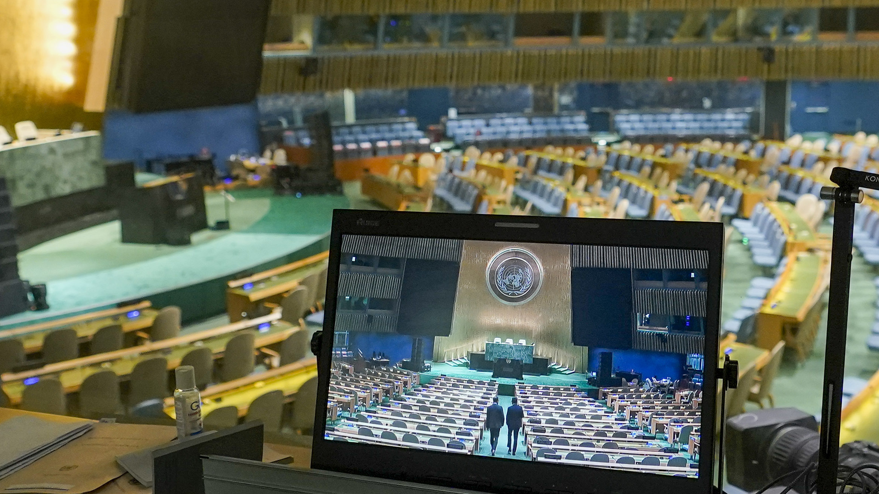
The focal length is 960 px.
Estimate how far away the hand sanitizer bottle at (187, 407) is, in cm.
153.5
